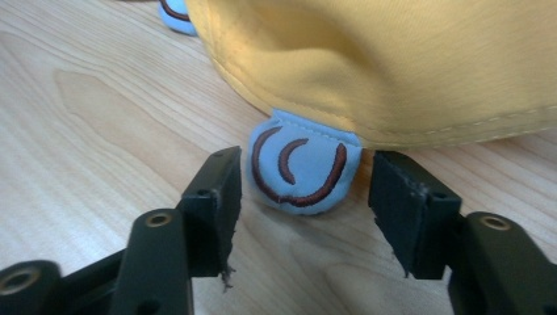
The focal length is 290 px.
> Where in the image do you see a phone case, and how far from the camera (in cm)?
I can't find the phone case in this picture.
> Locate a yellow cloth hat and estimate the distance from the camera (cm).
(396, 59), 6.8 centimetres
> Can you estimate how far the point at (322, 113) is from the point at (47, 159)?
12.8 centimetres
